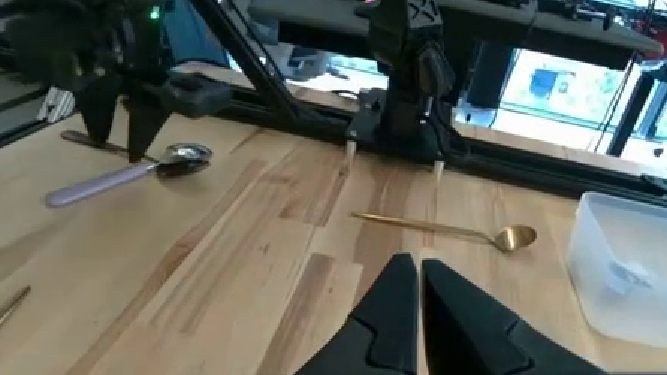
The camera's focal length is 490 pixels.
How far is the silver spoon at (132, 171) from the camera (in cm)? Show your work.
Physical size ≈ 14.5 cm
Endpoints: (50, 193), (209, 152)
Size in pixels = √((209 − 50)² + (193 − 152)²) = 164 px
Distance = focal length × physical size ÷ size in pixels = 490 × 14.5 ÷ 164 = 43.3 cm
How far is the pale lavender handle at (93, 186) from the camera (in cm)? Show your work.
Physical size ≈ 9.6 cm
Endpoints: (45, 203), (153, 167)
Size in pixels = √((153 − 45)² + (203 − 167)²) = 114 px
Distance = focal length × physical size ÷ size in pixels = 490 × 9.6 ÷ 114 = 41.3 cm
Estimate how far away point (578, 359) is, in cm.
6.3
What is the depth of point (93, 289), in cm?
32.5
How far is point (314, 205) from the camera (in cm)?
46.9
